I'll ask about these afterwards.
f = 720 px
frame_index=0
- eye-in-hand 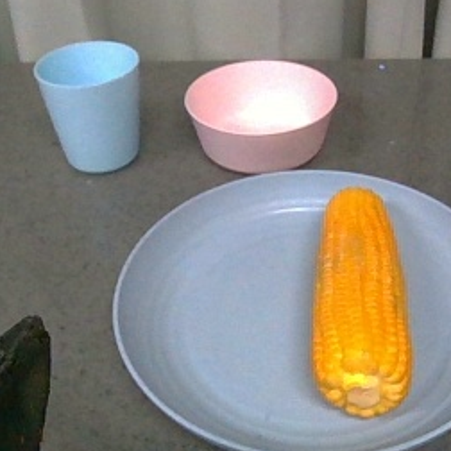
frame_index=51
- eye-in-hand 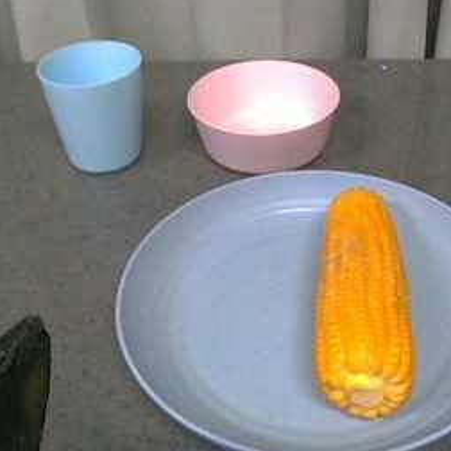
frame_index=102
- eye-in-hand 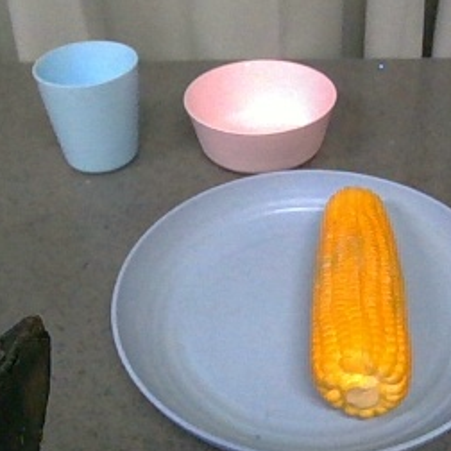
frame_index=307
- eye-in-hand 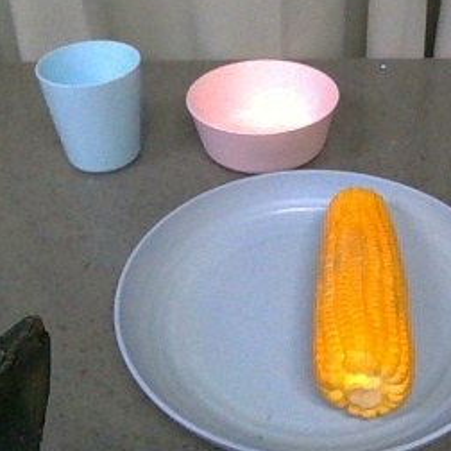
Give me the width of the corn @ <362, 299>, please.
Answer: 4.9 cm
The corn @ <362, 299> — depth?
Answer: 36.3 cm
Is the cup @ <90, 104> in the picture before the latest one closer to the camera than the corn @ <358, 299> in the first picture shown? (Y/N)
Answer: N
